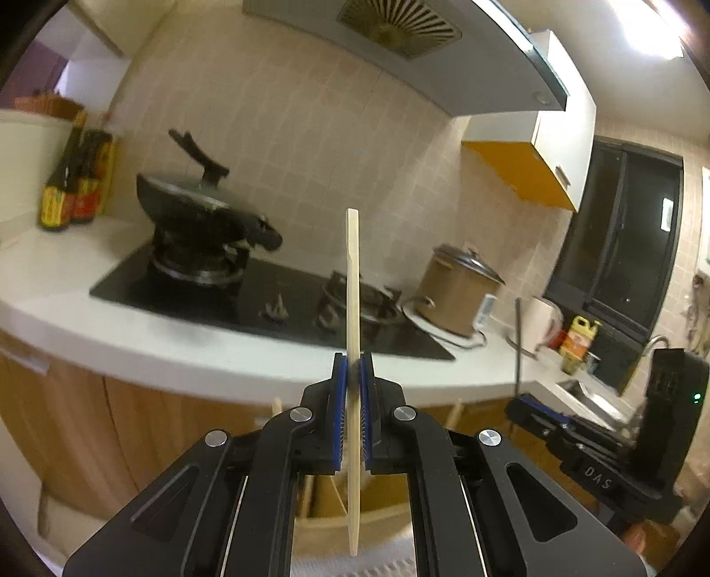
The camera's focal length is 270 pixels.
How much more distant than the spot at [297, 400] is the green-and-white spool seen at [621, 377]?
Not found.
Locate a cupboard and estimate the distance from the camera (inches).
[532, 146], 26.2 inches
